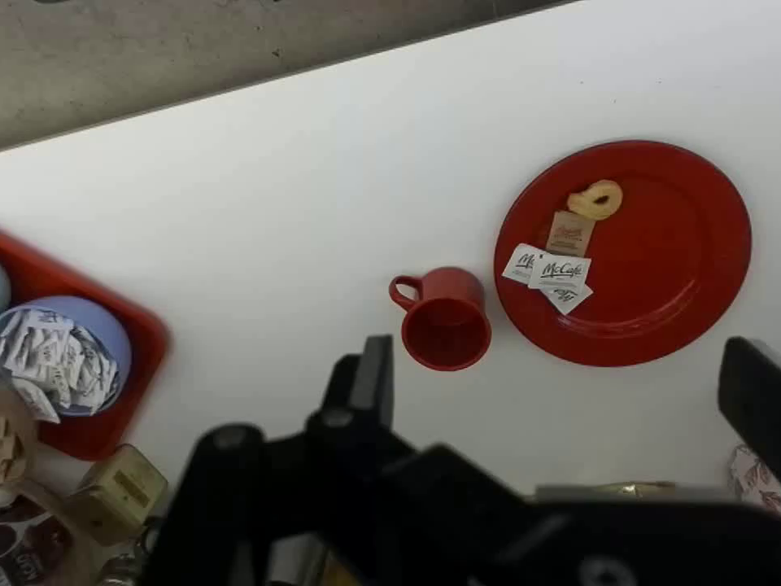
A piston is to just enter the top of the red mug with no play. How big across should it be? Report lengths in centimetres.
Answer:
8.4 cm
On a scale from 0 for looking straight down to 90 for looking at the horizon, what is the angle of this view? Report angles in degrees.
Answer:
30°
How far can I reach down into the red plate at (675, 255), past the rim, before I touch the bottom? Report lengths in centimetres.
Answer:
1.4 cm
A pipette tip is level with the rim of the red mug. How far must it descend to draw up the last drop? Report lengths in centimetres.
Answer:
7.4 cm
